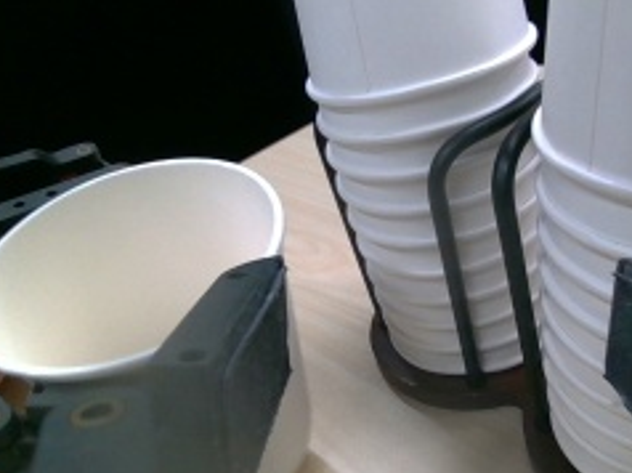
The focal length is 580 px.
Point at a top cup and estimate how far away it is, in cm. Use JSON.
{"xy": [412, 14], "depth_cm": 17.4}
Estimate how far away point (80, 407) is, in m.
0.068
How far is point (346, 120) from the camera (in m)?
0.201
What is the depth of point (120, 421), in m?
0.065
